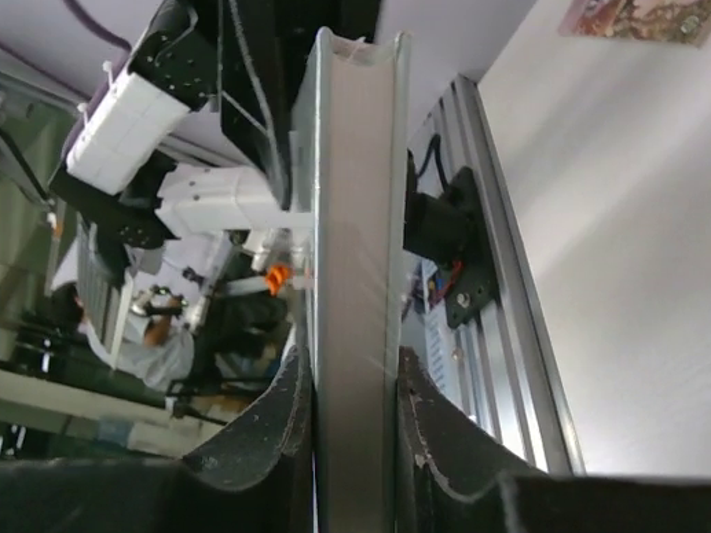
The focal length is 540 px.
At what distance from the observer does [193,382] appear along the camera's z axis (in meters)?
2.639

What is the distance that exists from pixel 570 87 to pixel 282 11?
1.096ft

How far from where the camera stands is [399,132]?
0.105 metres

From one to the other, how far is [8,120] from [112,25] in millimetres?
213

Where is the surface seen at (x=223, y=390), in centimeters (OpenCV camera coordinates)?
(-65.8, 62.3, 269.3)

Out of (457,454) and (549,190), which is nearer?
(457,454)

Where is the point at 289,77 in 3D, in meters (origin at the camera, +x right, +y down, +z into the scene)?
(-0.031, -0.089, 0.256)

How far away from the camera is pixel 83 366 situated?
4.044 meters

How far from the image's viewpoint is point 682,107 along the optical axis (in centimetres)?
35.6

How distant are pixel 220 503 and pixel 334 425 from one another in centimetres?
6.2

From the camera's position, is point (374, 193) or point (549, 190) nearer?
point (374, 193)

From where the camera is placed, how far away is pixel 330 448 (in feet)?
0.353

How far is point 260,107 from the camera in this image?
27.6cm

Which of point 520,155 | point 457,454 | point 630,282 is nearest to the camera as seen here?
point 457,454

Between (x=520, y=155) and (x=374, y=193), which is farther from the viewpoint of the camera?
(x=520, y=155)

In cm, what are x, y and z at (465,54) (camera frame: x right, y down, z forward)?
(15.2, -29.4, 74.7)

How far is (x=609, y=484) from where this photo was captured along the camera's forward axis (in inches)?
1.27

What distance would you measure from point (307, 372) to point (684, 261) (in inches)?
11.31

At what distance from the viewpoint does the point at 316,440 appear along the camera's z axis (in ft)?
0.354

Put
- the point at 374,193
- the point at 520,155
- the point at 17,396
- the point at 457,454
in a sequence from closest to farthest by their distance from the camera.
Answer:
1. the point at 457,454
2. the point at 374,193
3. the point at 520,155
4. the point at 17,396

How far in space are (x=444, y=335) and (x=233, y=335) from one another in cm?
226.2

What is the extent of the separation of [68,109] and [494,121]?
603 mm

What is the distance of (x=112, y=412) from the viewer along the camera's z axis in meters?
4.081
